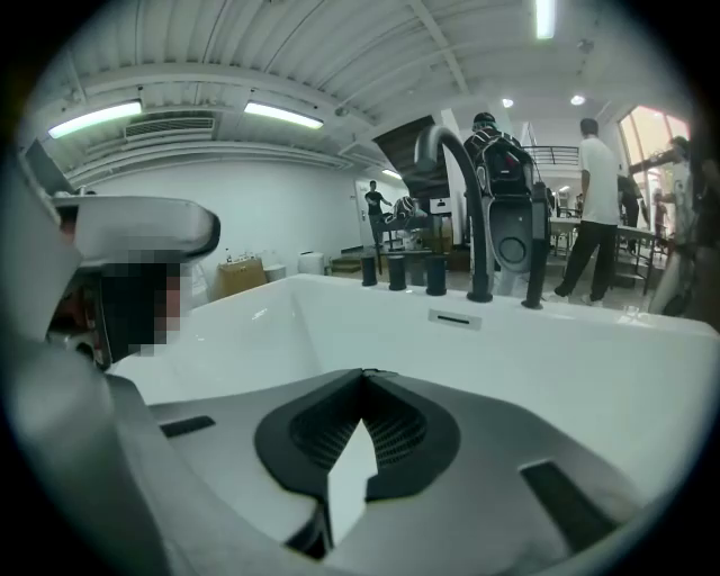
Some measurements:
Query: At what distance from the camera does the tall faucet at 479,243 appear (m)?
Result: 0.27
Query: I want to know how far point 294,188 is from the camera. Measure in m.
Result: 3.08
Query: Find the distance between point 267,343 and the camera. Measure in m.
Result: 0.65
Query: Is point 226,374 nearer than 0.2 m to the camera or not?
Result: no
